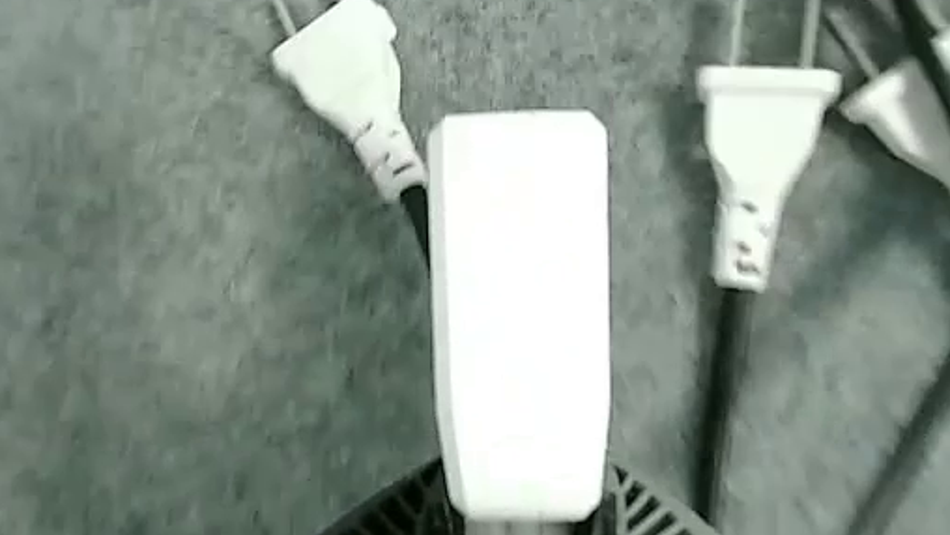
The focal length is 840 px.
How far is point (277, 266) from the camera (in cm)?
18.4
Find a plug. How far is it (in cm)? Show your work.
Pixel: (763, 122)
Opposite edges: (705, 114), (810, 153)
Size in the image = √((810 − 705)² + (153 − 114)²) = 112 px
Physical size ≈ 2.0 cm
Depth = focal length × physical size / size in the image = 840 × 2.0 / 112 = 15.0 cm
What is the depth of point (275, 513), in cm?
19.0
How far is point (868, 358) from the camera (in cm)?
15.7
